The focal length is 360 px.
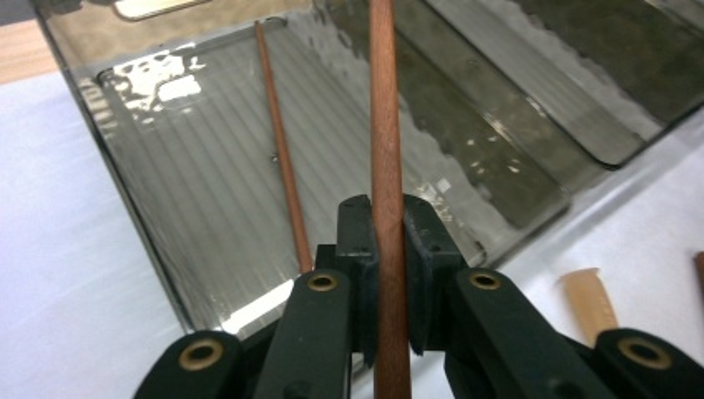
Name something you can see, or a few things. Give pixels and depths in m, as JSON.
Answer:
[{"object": "bin floor", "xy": [190, 192], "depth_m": 0.216}]

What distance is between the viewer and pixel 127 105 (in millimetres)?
241

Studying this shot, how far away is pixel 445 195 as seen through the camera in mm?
234

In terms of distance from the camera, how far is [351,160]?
239 mm

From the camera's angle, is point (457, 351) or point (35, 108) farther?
point (35, 108)

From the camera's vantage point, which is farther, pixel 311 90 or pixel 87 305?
pixel 311 90

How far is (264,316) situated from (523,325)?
0.151 m

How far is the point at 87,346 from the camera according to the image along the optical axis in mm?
170

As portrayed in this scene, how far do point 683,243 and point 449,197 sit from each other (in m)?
0.162

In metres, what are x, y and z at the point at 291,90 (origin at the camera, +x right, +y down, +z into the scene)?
(-0.044, -0.080, 0.263)

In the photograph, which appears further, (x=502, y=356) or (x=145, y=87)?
(x=145, y=87)

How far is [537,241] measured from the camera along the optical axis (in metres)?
0.228

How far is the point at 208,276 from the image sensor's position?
192 mm

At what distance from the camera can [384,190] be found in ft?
0.318

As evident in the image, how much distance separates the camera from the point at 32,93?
23.8 cm

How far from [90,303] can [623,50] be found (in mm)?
380

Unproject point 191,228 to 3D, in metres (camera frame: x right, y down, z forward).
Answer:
(-0.091, 0.016, 0.204)

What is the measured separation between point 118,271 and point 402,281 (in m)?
0.169
